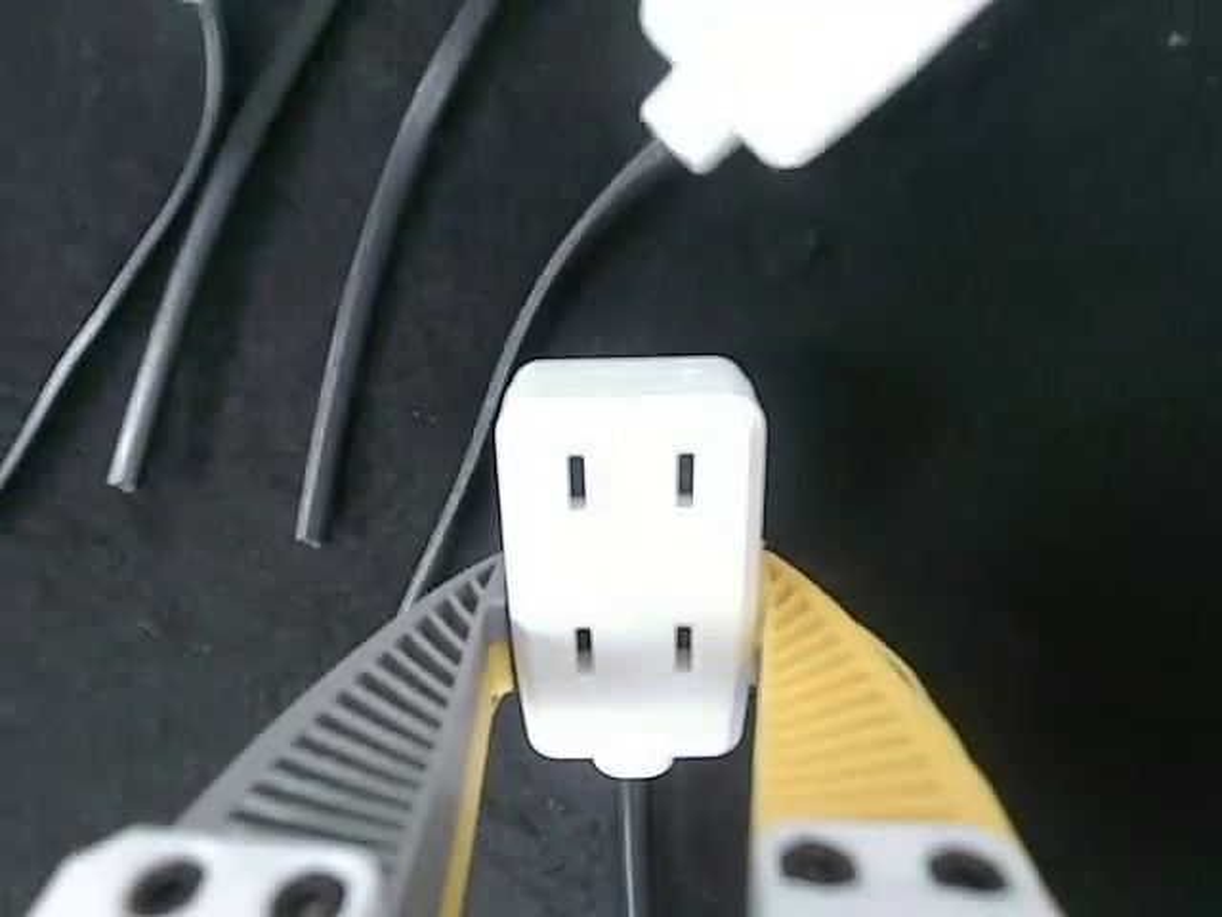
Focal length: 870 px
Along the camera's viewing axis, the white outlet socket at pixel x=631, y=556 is 10.8 cm out.
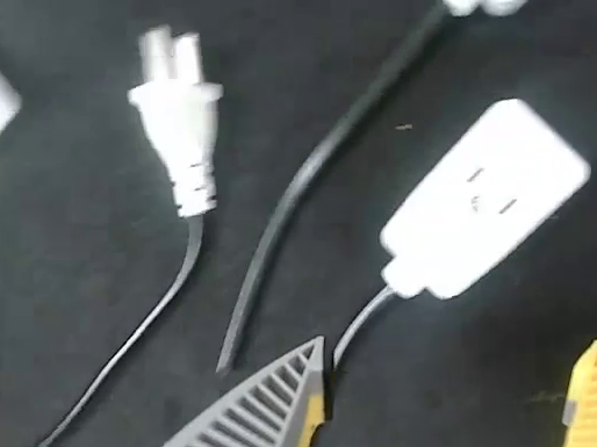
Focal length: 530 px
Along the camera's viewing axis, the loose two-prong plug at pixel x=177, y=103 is 15.9 cm out.
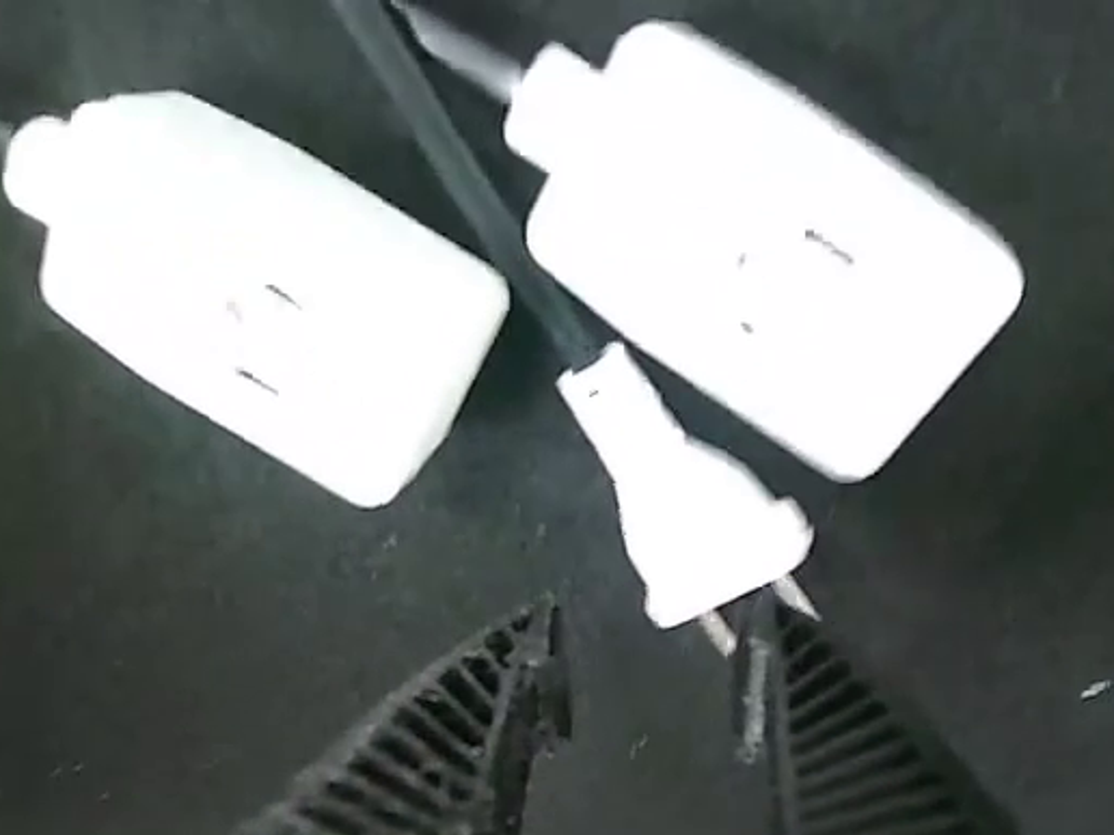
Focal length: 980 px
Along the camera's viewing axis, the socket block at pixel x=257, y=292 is 11.0 cm out.
